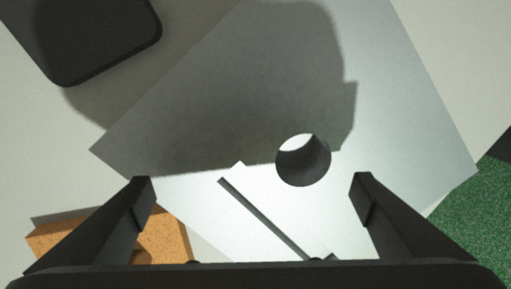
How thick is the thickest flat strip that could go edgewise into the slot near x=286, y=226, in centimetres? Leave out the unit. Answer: 2.0
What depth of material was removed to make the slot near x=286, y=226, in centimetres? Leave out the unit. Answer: 1.0
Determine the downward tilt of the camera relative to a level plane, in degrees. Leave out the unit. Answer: 69
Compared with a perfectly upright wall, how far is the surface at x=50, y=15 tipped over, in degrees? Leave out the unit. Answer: 90
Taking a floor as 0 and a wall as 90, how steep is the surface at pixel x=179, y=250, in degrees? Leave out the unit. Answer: 0
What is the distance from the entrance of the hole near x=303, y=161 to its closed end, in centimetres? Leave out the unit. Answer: 2.9
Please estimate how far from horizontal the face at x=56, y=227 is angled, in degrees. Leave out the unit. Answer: 90
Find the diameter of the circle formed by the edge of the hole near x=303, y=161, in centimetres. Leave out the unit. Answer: 3.7
